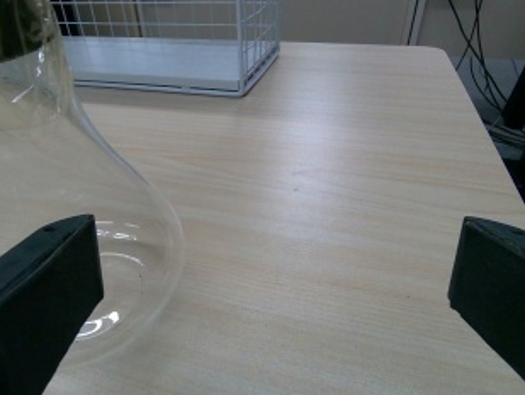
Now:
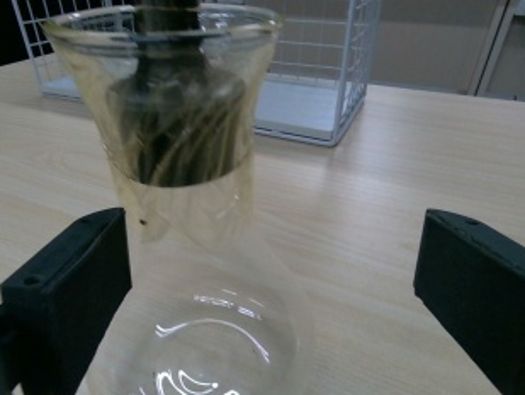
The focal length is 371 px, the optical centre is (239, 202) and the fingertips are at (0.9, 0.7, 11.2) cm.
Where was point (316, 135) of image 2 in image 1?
[223, 86]
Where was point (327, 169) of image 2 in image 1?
[233, 116]
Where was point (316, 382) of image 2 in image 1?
[197, 294]
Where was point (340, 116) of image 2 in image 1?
[247, 67]
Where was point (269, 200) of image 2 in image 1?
[171, 147]
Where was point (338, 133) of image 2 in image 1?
[247, 84]
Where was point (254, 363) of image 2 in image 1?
[137, 286]
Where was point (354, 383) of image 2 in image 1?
[234, 291]
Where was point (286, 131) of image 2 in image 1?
[193, 86]
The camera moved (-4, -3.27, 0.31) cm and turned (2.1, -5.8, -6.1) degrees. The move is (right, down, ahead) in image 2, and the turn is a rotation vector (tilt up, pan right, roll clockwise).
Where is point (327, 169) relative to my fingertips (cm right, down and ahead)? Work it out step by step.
Same point in image 1: (233, 116)
Lens distortion: small
With the camera's turn undone = (233, 116) rotated by (-2.1, 5.8, 6.1) degrees = (279, 132)
Disparity in x = 279 − 327 = -48 px
Pixels from centre = 279 − 239 = 40 px
Depth = (focal length × move right − pixels from centre × move ahead) / disparity = (371 × (-4) − 40 × 0.31) / (-48) = (-1484 − 12.4) / (-48) = -1496.4 / (-48) = 31.2 cm
Right of the camera = (x − centre x) × depth / focal length = (327 − 239) × 31.2 / 371 = 7.4 cm
Down from the camera = (y − centre y) × depth / focal length = (169 − 202) × 31.2 / 371 = -2.8 cm
From the fingertips = (right, down, depth) − fingertips = (7.4, -2.8, 31.2) − (0.9, 0.7, 11.2) = (6.5, -3.5, 20.0) cm
Is that point where the fingertips would close? no
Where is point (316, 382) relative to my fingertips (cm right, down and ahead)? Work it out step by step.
Same point in image 1: (197, 294)
Lens distortion: small
With the camera's turn undone = (197, 294) rotated by (-2.1, 5.8, 6.1) degrees = (224, 305)
Disparity in x = 224 − 316 = -92 px
Pixels from centre = 224 − 239 = -15 px
Depth = (focal length × move right − pixels from centre × move ahead) / disparity = (371 × (-4) − (-15) × 0.31) / (-92) = (-1484 − (-4.65)) / (-92) = -1479.35 / (-92) = 16.1 cm
Right of the camera = (x − centre x) × depth / focal length = (316 − 239) × 16.1 / 371 = 3.3 cm
Down from the camera = (y − centre y) × depth / focal length = (382 − 202) × 16.1 / 371 = 7.8 cm
From the fingertips = (right, down, depth) − fingertips = (3.3, 7.8, 16.1) − (0.9, 0.7, 11.2) = (2.4, 7.1, 4.9) cm
Is that point where the fingertips would close? no
